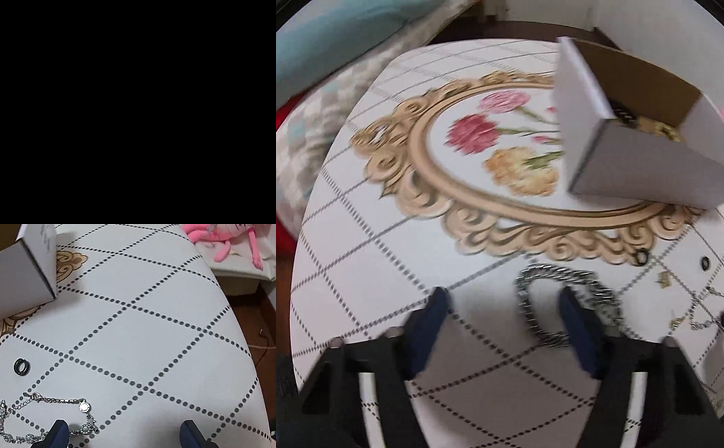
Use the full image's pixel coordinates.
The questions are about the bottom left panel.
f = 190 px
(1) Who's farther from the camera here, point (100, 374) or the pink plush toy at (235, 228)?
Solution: pink plush toy at (235, 228)
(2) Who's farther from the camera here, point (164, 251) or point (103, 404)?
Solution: point (164, 251)
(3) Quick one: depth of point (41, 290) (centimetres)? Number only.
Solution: 14.2
